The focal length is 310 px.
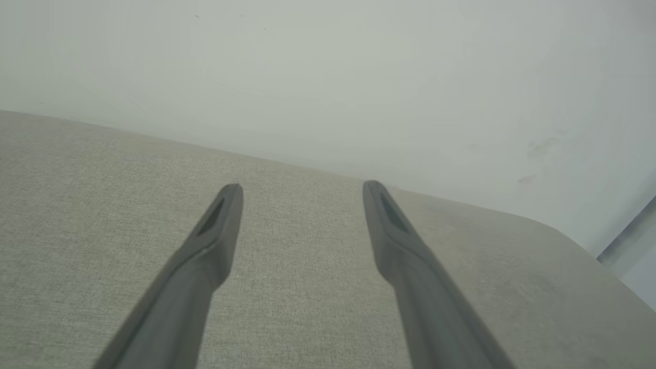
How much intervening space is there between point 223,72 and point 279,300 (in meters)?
0.470

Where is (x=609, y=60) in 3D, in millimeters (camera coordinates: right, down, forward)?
(661, -290, 690)

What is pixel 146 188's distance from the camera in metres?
0.321

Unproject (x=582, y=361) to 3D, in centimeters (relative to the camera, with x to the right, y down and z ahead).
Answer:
(26.5, 18.5, 31.8)

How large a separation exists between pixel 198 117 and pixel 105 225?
1.276 ft

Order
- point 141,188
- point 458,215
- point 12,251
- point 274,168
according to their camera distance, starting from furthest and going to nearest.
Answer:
1. point 458,215
2. point 274,168
3. point 141,188
4. point 12,251

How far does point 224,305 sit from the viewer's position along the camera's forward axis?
23.7cm

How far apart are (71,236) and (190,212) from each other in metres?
0.100

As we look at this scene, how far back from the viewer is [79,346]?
18.2 centimetres

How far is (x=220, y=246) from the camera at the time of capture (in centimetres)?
8.0

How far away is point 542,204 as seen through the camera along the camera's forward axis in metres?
0.890

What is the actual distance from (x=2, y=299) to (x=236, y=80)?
48.5cm

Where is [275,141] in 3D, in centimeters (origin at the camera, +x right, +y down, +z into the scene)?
(-11.7, -9.5, 65.8)

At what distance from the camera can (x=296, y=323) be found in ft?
0.807

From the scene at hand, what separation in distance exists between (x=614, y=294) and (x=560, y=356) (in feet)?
0.912

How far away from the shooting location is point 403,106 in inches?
26.19

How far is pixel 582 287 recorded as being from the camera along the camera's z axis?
0.455m

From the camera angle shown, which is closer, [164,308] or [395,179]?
[164,308]

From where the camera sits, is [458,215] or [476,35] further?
[476,35]

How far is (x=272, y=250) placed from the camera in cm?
30.3

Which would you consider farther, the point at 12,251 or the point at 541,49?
the point at 541,49

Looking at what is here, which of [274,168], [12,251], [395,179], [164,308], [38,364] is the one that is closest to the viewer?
[164,308]

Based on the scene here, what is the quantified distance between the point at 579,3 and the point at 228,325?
867mm
